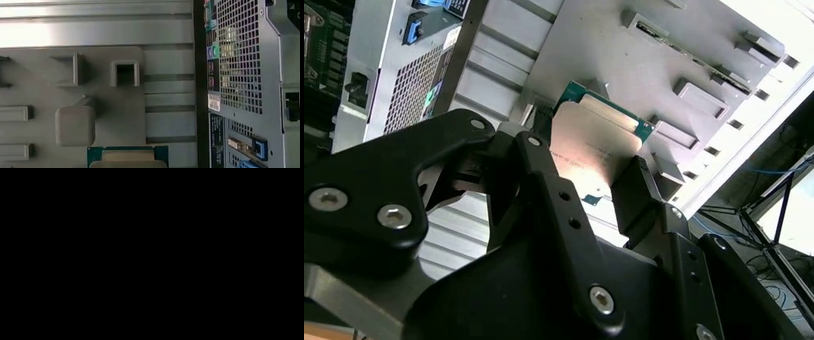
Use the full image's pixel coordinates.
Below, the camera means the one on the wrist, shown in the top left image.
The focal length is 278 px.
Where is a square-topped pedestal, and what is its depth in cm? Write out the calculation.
Location: (76, 125)
Endpoints: (55, 121), (95, 121)
Apparent size = 95 - 55 = 40 px
Actual size ≈ 3.0 cm
Depth = focal length * actual size / apparent size = 278 * 3.0 / 40 = 20.9 cm
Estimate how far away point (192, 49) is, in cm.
35.9
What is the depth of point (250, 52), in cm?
23.3
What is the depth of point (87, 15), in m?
0.36
